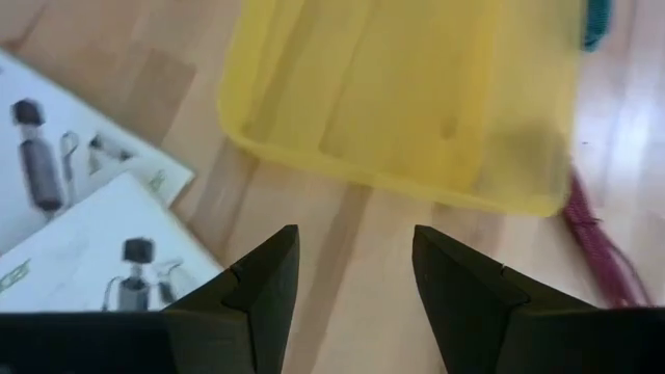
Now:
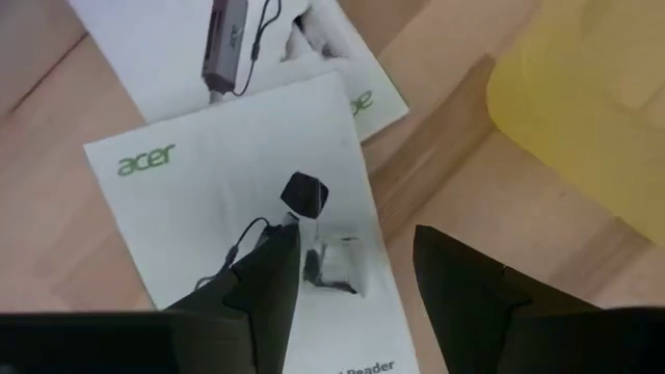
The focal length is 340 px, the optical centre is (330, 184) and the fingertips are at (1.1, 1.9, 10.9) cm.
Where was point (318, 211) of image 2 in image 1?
[152, 257]
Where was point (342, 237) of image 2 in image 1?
[173, 266]
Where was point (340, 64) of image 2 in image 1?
[135, 161]
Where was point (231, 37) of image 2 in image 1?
[45, 172]
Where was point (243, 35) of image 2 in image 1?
[52, 168]
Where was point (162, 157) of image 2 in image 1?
[22, 271]
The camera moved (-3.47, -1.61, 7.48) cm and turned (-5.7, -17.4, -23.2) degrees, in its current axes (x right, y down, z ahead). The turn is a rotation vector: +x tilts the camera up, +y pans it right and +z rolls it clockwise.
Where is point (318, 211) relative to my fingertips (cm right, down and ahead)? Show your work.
In image 1: (152, 257)
Lens distortion: small
Corrected for the turn = (152, 257) rotated by (5.7, 17.4, 23.2) degrees = (261, 169)
Disparity in x = 261 − 318 = -57 px
Pixels from centre = 261 − 330 = -69 px
Depth = (focal length × move right − pixels from centre × move ahead) ÷ disparity = (340 × (-3.47) − (-69) × 7.48) ÷ (-57) = (-1179.8 − (-516.12)) ÷ (-57) = -663.68 ÷ (-57) = 11.6 cm
Right of the camera = (x − centre x) × depth ÷ focal length = (318 − 330) × 11.6 ÷ 340 = -0.4 cm
Down from the camera = (y − centre y) × depth ÷ focal length = (211 − 184) × 11.6 ÷ 340 = 0.9 cm
Offset = (right, down, depth) − fingertips = (-0.4, 0.9, 11.6) − (1.1, 1.9, 10.9) = (-1.5, -1.0, 0.7) cm
Would the fingertips close on that exact spot? maybe
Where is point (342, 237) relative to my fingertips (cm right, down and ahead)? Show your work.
In image 1: (173, 266)
Lens distortion: small
Corrected for the turn = (173, 266) rotated by (5.7, 17.4, 23.2) degrees = (274, 184)
Disparity in x = 274 − 342 = -68 px
Pixels from centre = 274 − 330 = -56 px
Depth = (focal length × move right − pixels from centre × move ahead) ÷ disparity = (340 × (-3.47) − (-56) × 7.48) ÷ (-68) = (-1179.8 − (-418.88)) ÷ (-68) = -760.92 ÷ (-68) = 11.2 cm
Right of the camera = (x − centre x) × depth ÷ focal length = (342 − 330) × 11.2 ÷ 340 = 0.4 cm
Down from the camera = (y − centre y) × depth ÷ focal length = (237 − 184) × 11.2 ÷ 340 = 1.7 cm
Offset = (right, down, depth) − fingertips = (0.4, 1.7, 11.2) − (1.1, 1.9, 10.9) = (-0.7, -0.2, 0.3) cm
Would the fingertips close on that exact spot? yes
